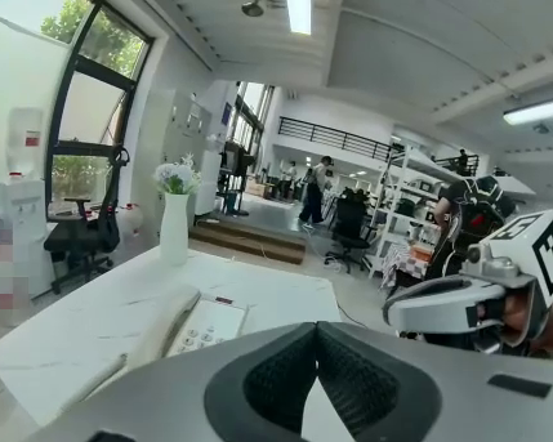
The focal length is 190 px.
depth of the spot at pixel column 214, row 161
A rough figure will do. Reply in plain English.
3.3 m from the camera.
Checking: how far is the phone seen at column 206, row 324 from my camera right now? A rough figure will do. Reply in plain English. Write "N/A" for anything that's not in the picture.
0.3 m.
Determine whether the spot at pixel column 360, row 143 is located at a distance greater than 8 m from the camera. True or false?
False
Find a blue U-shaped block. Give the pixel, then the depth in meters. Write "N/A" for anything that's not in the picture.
N/A
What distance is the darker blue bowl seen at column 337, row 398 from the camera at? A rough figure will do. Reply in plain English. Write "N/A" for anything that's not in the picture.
N/A
